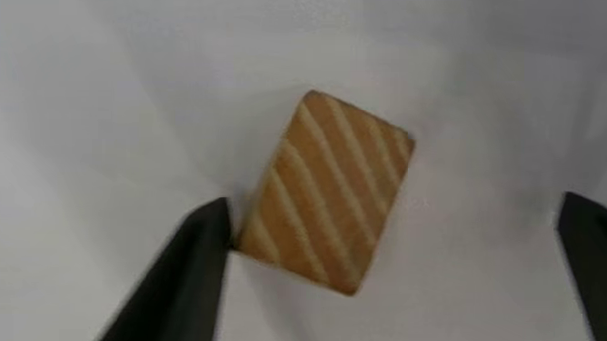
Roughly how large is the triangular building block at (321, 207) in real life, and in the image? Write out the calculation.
Actual span ≈ 3.6 cm
Edge pixels: (295, 273), (361, 109)
Span in pixels = √((361 - 295)² + (273 - 109)²) = 177 px
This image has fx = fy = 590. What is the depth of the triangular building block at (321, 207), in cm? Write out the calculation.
Distance from the camera = focal length × actual span / span in pixels = 590 × 3.6 / 177 = 12.0 cm
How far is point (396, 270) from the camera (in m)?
0.150
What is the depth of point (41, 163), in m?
0.136
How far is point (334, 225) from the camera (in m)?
0.122
